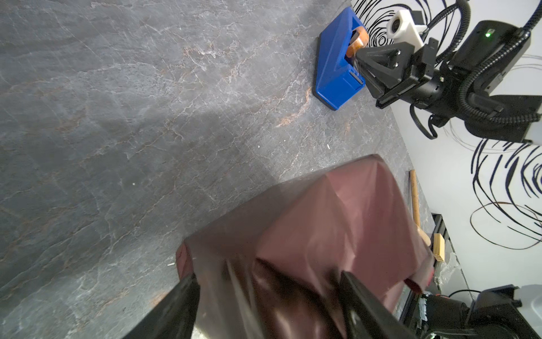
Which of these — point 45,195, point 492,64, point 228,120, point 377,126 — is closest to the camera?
point 45,195

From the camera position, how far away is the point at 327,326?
0.083 m

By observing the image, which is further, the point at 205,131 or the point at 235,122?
the point at 235,122

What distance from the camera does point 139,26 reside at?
19.1cm

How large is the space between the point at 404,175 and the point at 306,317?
531 millimetres

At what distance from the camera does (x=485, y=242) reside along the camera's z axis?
0.519 meters

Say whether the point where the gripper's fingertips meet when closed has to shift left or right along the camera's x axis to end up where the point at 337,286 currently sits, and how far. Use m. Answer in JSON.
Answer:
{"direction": "right", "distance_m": 0.033}

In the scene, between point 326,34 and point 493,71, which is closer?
point 493,71

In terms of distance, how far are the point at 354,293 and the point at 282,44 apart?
1.118ft

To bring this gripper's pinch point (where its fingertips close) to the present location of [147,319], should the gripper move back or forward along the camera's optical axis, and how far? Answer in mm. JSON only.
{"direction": "back", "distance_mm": 31}

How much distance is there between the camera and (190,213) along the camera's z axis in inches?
7.18

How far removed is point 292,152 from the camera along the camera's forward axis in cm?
27.7

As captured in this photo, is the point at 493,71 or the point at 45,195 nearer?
the point at 45,195

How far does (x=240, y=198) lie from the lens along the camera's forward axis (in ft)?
0.704

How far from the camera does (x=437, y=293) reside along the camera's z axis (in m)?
0.429

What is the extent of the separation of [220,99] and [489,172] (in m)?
0.665

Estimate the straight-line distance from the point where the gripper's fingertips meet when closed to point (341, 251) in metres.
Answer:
0.039

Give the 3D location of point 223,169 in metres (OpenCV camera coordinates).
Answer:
(-0.051, -0.002, 0.211)

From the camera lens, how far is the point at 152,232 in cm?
16.2

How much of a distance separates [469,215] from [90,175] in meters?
0.801

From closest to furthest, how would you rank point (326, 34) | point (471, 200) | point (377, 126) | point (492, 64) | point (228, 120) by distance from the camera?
point (228, 120)
point (492, 64)
point (326, 34)
point (377, 126)
point (471, 200)

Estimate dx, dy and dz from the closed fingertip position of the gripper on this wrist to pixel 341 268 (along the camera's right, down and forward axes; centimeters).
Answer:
(3.6, -0.5, 0.0)

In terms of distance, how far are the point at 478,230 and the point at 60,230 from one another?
831mm

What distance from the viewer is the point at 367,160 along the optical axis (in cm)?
14.1

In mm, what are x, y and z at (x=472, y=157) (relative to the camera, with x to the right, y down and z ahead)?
(524, -34, 487)

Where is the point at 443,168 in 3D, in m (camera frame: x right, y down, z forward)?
(0.495, -0.008, 0.537)

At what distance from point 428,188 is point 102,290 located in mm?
750
